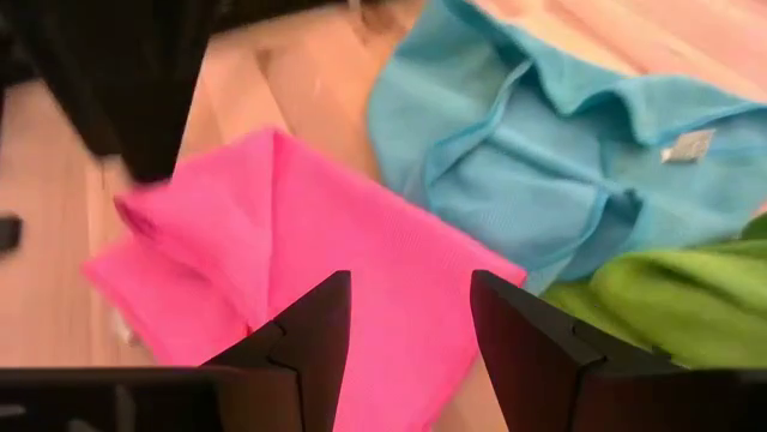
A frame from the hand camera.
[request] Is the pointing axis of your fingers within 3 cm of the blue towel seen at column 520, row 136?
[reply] no
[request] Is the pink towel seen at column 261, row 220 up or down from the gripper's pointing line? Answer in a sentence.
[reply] In the gripper's own frame, pointing straight at the pink towel seen at column 261, row 220 requires the gripper to move down.
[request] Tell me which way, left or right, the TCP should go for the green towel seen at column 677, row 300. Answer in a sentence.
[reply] The green towel seen at column 677, row 300 lies to the gripper's right.
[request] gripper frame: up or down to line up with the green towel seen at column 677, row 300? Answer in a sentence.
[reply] To aim directly at the green towel seen at column 677, row 300, the end effector must shift, in its own frame, down.
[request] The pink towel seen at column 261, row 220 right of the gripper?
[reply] no
